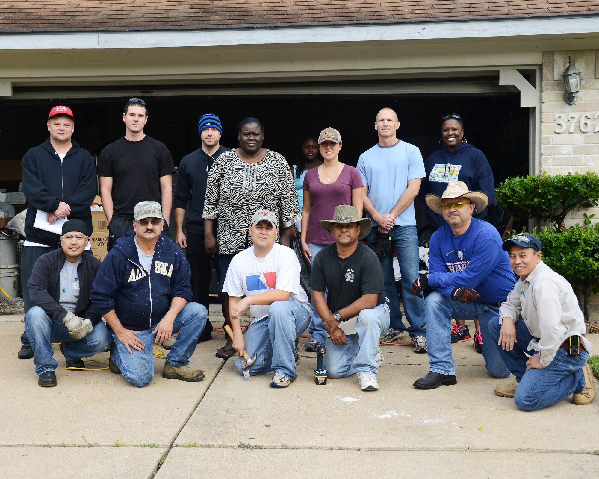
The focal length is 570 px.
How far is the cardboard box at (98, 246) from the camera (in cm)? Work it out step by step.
Edges: (103, 231), (101, 262)
Physical size ≈ 37.0 cm
Apparent size = √((103 − 101)² + (262 − 231)²) = 31 px
Depth = focal length × physical size ÷ apparent size = 570 × 37.0 ÷ 31 = 680.3 cm
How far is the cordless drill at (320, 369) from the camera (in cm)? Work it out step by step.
Edges: (320, 344), (320, 384)
Physical size ≈ 27.8 cm
Apparent size = 384 − 344 = 40 px
Depth = focal length × physical size ÷ apparent size = 570 × 27.8 ÷ 40 = 396.1 cm
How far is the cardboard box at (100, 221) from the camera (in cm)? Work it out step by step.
Edges: (92, 211), (92, 235)
Physical size ≈ 28.7 cm
Apparent size = 235 − 211 = 24 px
Depth = focal length × physical size ÷ apparent size = 570 × 28.7 ÷ 24 = 681.6 cm
